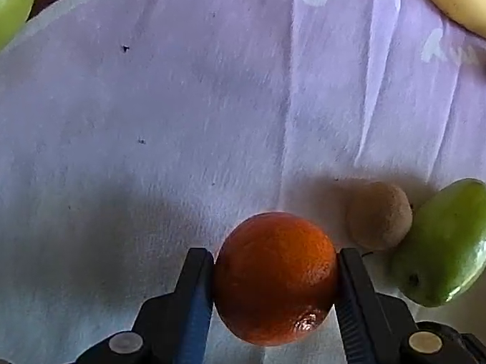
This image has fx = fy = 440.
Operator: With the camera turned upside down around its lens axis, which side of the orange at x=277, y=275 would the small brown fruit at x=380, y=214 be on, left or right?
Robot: left
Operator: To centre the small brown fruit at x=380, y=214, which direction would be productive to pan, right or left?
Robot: right
